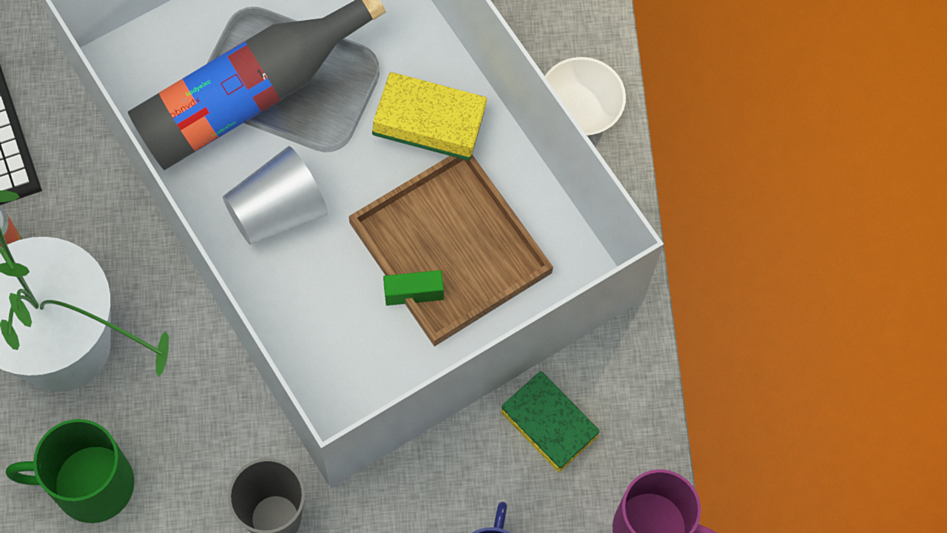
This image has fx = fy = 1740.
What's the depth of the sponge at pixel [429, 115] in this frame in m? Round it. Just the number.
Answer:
1.9
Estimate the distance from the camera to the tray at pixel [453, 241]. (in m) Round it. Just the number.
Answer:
1.9
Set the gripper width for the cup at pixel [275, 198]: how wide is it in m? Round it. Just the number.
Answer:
0.1
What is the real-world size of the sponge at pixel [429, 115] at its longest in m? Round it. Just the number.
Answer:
0.1
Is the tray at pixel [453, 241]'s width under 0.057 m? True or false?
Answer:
False.
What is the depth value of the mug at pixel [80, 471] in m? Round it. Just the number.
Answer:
1.8
